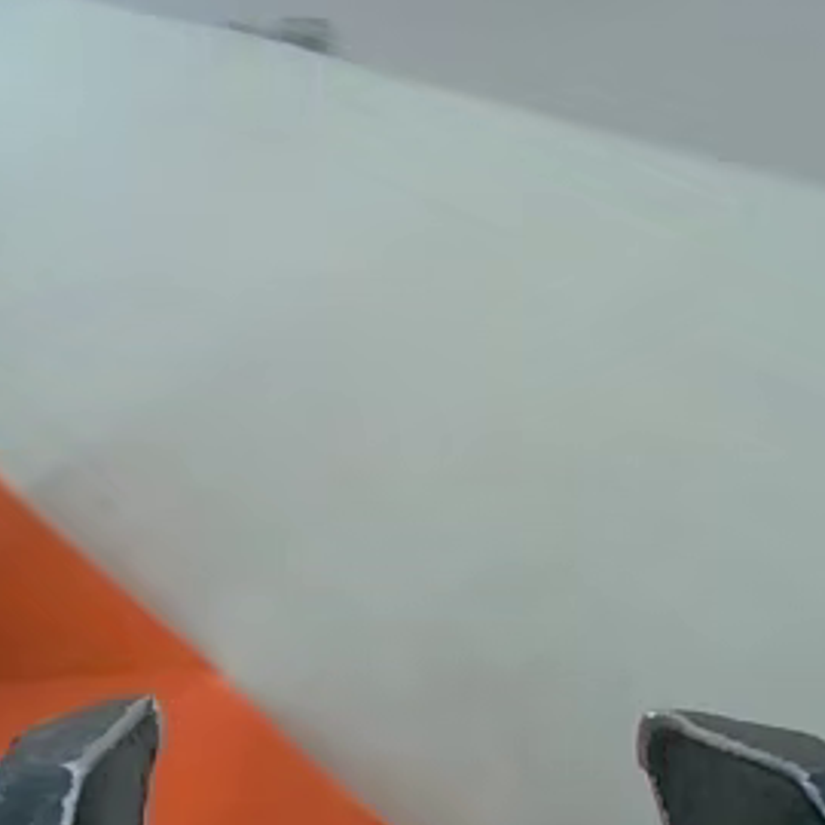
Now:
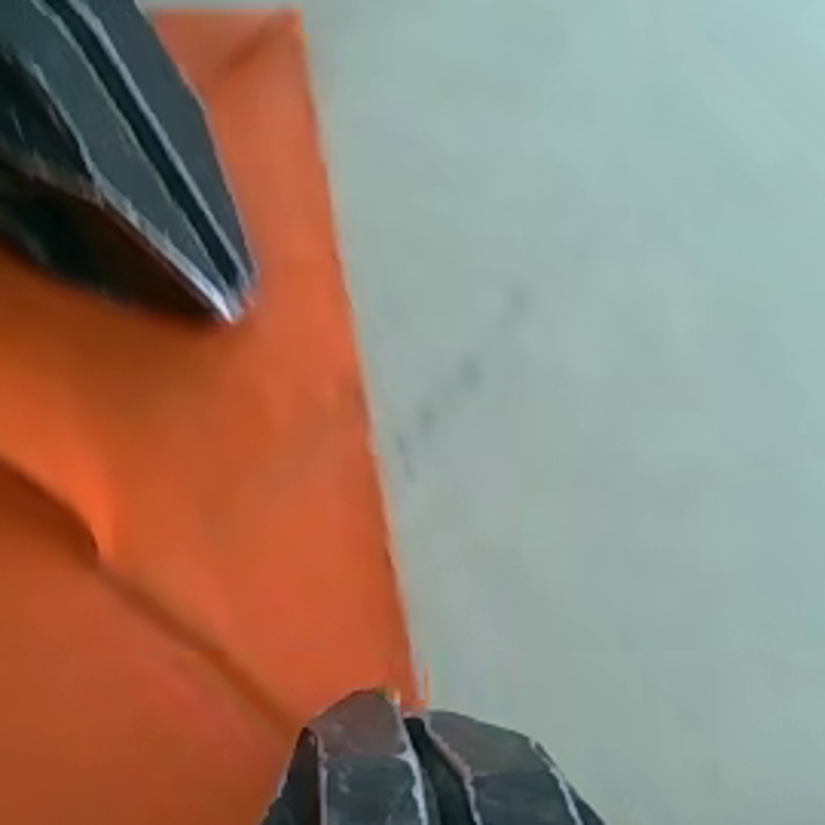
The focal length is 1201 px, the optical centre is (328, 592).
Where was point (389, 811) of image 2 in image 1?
on the gripper
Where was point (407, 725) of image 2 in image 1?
on the gripper
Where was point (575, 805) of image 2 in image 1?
on the gripper
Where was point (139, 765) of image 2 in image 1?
out of view
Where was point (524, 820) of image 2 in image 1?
on the gripper
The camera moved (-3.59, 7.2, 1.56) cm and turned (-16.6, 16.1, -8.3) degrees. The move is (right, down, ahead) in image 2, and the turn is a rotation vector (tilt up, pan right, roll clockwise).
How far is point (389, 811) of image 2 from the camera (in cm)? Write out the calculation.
In image 1: it moves with the camera, so can't triangulate
Estimated depth ≈ 7.3 cm
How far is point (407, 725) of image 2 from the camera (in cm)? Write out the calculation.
In image 1: it moves with the camera, so can't triangulate
Estimated depth ≈ 8.8 cm
